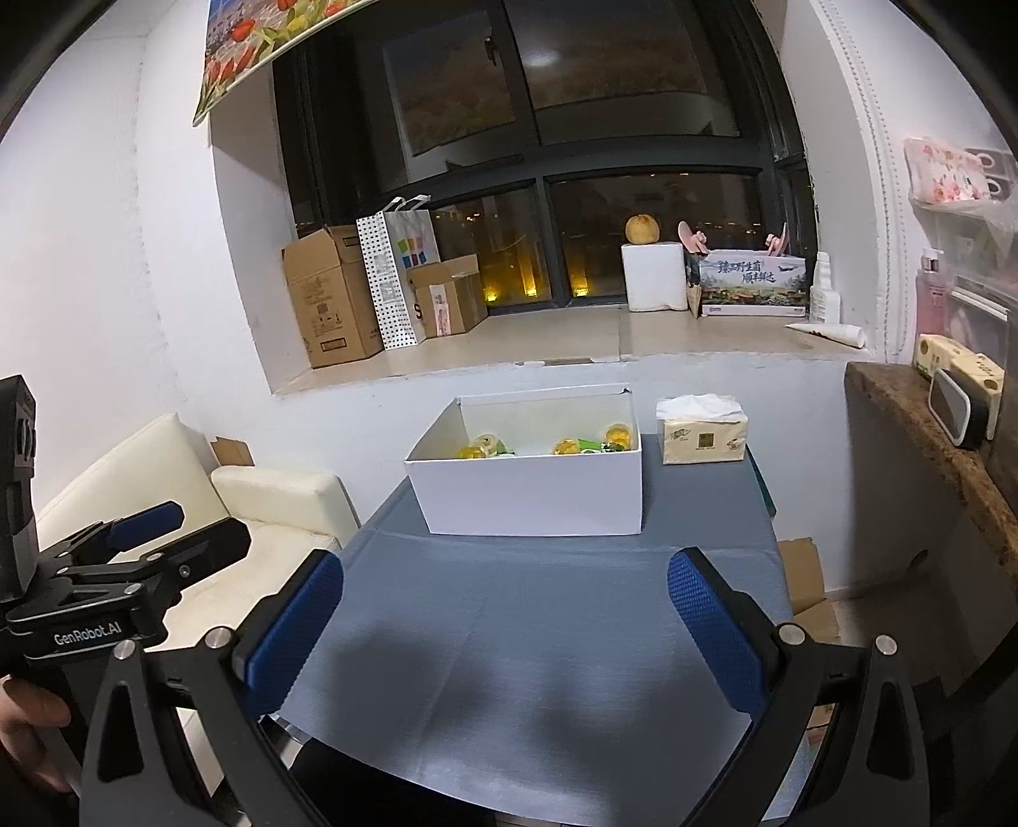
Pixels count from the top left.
Is the arm more likely to bump nearby things while moving the tissue pack at pixel column 698, row 429 than while moving the box at pixel column 535, row 492?
Answer: no
For a product photo, which of the tissue pack at pixel column 698, row 429 or the box at pixel column 535, row 492 would need the bigger light tent?
Answer: the box
